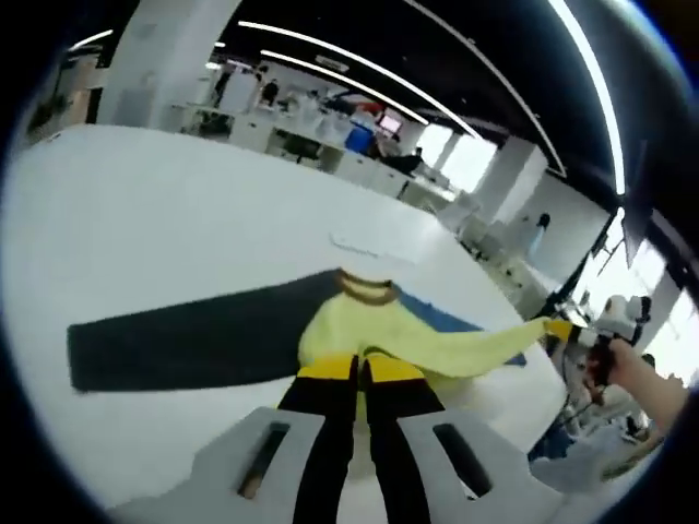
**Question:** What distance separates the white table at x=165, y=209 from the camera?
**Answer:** Approximately 13.4 in.

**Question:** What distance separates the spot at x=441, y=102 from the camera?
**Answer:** Approximately 178.8 in.

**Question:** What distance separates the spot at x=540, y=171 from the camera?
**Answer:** Approximately 130.0 in.

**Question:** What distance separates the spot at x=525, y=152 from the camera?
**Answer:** Approximately 123.5 in.

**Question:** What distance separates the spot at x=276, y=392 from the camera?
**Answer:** Approximately 8.4 in.

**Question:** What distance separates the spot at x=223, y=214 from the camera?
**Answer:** Approximately 16.7 in.

